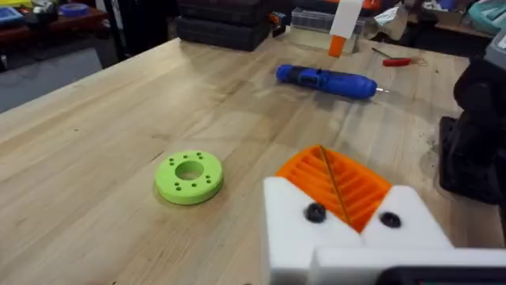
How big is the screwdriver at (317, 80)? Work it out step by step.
True size ≈ 24.5 cm
Opposite edges: (276, 74), (388, 91)
Apparent size = √((388 − 276)² + (91 − 74)²) = 113 px
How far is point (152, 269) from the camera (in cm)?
29.4
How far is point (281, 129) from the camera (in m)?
0.498
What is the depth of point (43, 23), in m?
1.221
